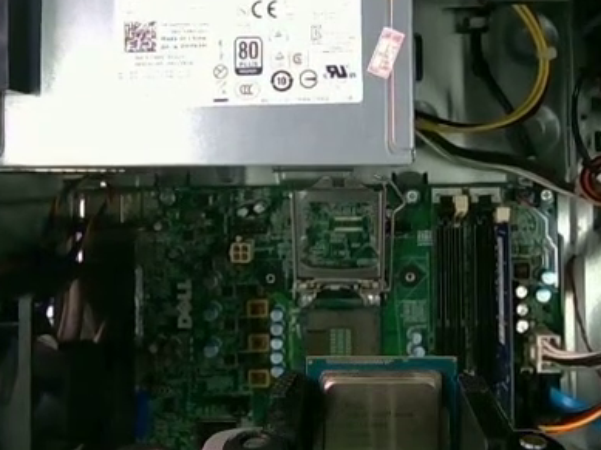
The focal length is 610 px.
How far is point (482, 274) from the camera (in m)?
0.321
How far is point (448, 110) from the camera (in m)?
0.343
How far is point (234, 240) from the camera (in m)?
0.330
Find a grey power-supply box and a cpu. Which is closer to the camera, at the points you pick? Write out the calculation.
Grey power-supply box: pixel (195, 39), depth ≈ 19.1 cm
Cpu: pixel (379, 433), depth ≈ 14.6 cm
Comparison: 14.6 < 19.1
Answer: cpu
